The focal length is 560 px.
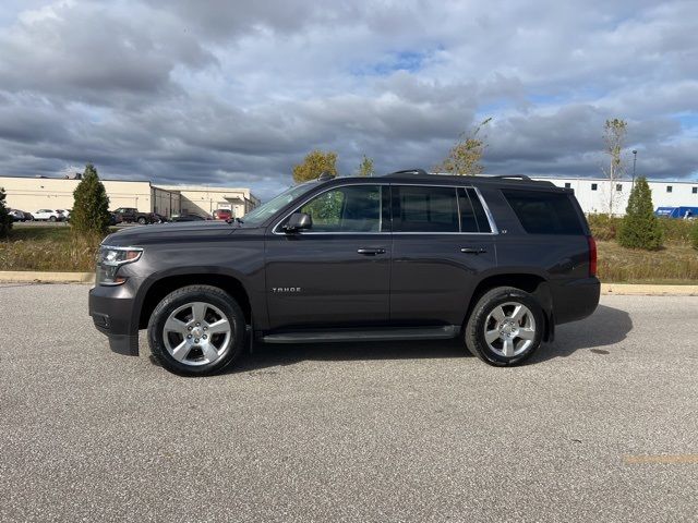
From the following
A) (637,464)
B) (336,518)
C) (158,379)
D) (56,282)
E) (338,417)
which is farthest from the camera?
(56,282)

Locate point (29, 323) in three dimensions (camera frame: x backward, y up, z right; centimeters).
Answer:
(-718, -79, -411)

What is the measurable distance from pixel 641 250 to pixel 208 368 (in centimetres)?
2148

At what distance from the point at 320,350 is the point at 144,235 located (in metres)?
2.24

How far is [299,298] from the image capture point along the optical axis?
5.16m

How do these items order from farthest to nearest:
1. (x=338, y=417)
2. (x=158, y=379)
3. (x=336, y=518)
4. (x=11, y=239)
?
(x=11, y=239) > (x=158, y=379) > (x=338, y=417) > (x=336, y=518)

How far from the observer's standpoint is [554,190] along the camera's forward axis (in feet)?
19.9

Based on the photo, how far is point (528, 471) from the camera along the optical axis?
342cm

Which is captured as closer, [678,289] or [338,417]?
[338,417]

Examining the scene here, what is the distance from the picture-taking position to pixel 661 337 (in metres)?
7.29

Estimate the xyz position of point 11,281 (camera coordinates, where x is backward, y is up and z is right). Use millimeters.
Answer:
(-10953, -397, -6645)

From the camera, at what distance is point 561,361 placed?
6000mm

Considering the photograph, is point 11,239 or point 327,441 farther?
point 11,239

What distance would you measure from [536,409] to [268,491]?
2.39 meters

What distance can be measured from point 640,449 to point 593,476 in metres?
0.63

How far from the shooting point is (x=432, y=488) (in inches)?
125

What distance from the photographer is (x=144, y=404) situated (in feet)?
14.3

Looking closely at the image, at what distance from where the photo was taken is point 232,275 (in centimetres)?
506

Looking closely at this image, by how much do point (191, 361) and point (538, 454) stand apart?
10.1ft

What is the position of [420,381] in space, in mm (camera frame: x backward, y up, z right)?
(-5105, -1106, 655)

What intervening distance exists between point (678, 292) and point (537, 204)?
25.7 ft

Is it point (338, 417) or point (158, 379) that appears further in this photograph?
point (158, 379)

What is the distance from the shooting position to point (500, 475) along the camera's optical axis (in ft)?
11.0
